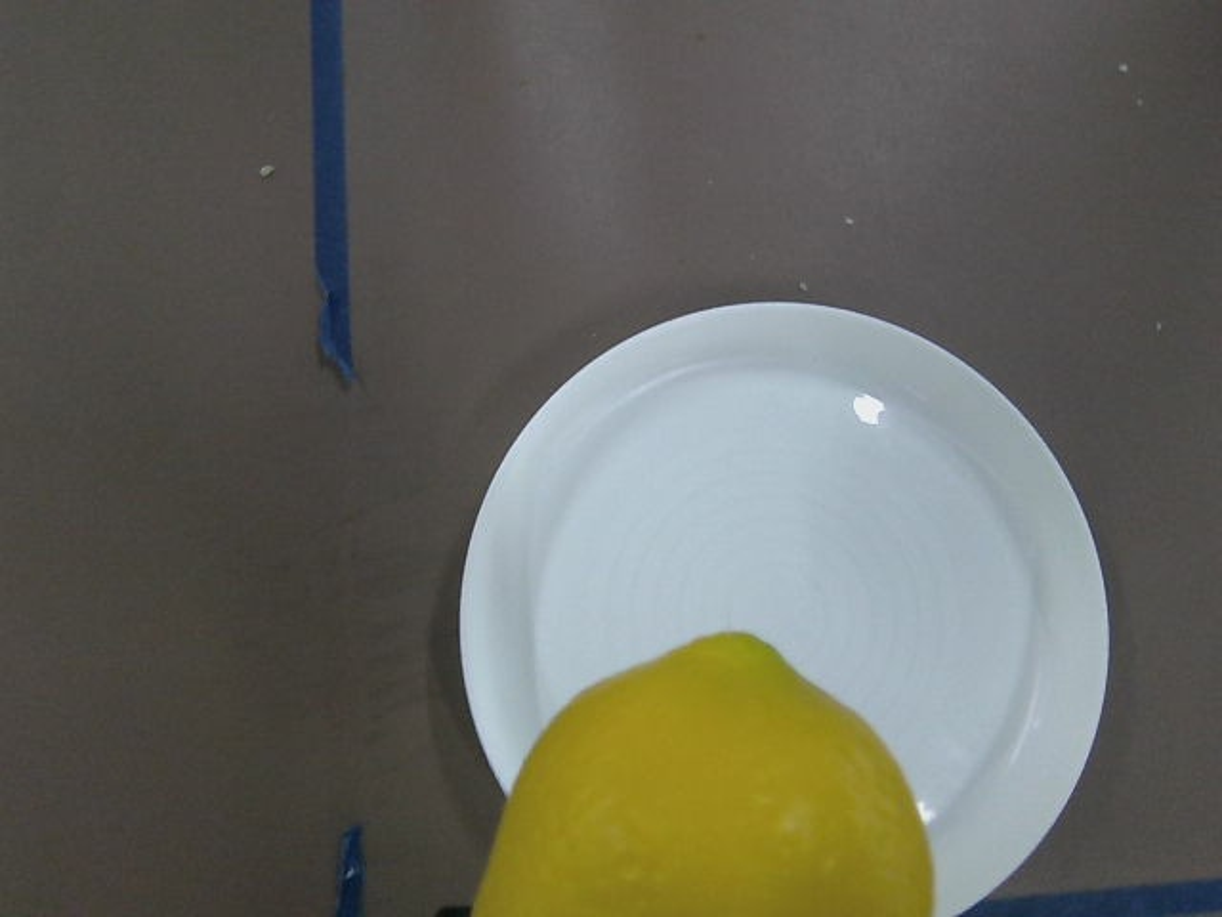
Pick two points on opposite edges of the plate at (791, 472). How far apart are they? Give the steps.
True size ~ 18.4 cm
Opposite edges: (487, 495), (1103, 674)
Size in the image = sqrt((1103 - 487)**2 + (674 - 495)**2) = 641 px
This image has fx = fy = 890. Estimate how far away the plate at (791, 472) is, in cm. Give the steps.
Depth = focal length * true size / size in the image = 890 * 18.4 / 641 = 25.5 cm
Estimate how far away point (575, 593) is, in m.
0.258
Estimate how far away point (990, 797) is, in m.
0.254
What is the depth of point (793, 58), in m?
0.290
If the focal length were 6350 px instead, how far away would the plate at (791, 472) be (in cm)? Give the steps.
Depth = focal length * true size / size in the image = 6350 * 18.4 / 641 = 182.3 cm
